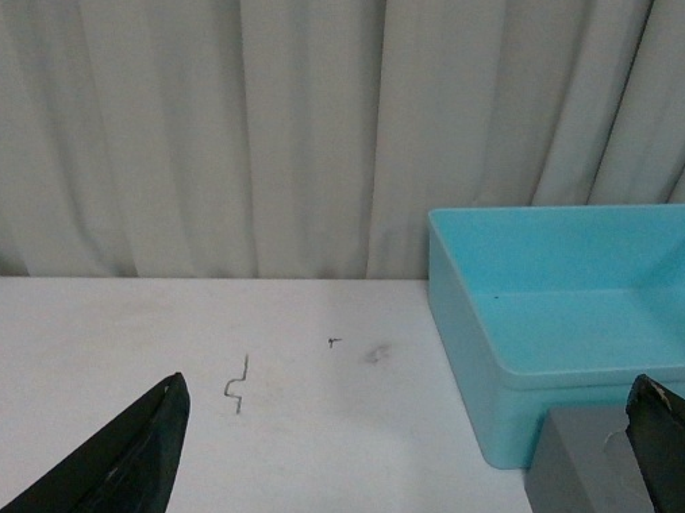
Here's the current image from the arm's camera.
* **which farther the spot at (304, 247) or the spot at (135, 417):** the spot at (304, 247)
* **range to the spot at (358, 107):** 493mm
* **depth reading for the spot at (318, 469):** 389mm
* **direct distance the spot at (358, 107)–the spot at (511, 393):** 286mm
* **depth of the spot at (129, 266):** 607mm
